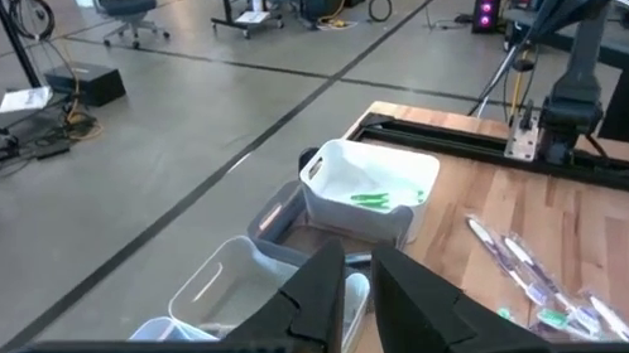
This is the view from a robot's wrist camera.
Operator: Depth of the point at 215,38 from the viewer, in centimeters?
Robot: 390.7 cm.
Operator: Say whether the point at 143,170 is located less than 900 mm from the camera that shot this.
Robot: Nope.
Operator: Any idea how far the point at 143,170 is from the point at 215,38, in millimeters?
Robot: 2101 mm.
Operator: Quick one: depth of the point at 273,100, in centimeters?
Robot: 279.7 cm.
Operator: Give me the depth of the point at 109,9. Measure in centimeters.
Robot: 341.8 cm.
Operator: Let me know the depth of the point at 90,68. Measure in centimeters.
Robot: 302.5 cm.
